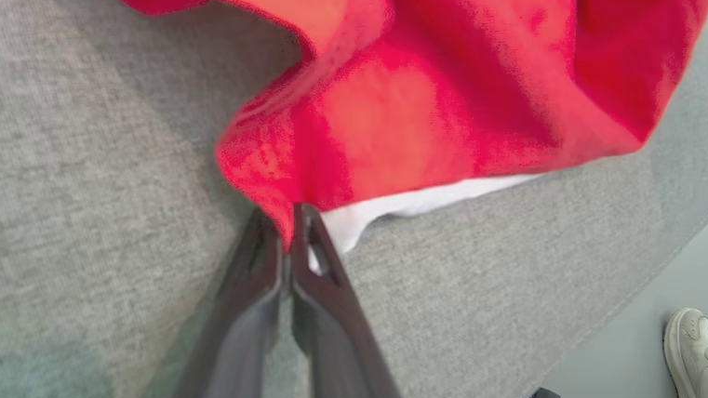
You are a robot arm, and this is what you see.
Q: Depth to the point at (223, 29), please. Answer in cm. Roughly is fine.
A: 9 centimetres
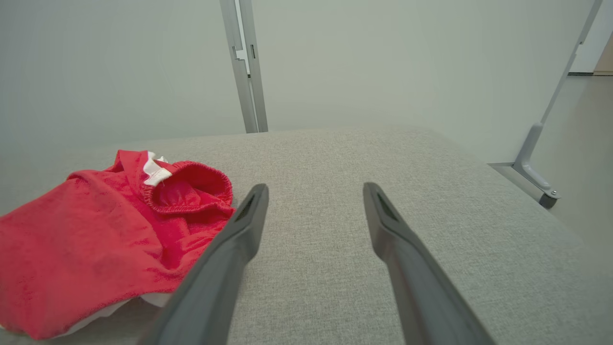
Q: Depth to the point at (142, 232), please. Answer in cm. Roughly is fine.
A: 19 centimetres
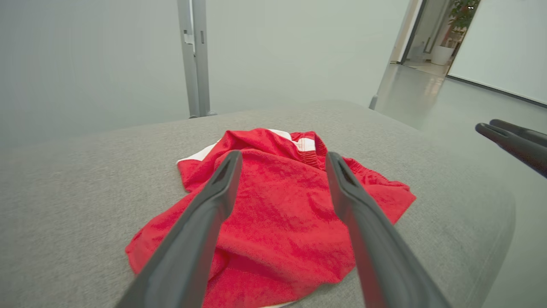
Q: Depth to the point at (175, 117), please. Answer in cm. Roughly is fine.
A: 70 centimetres
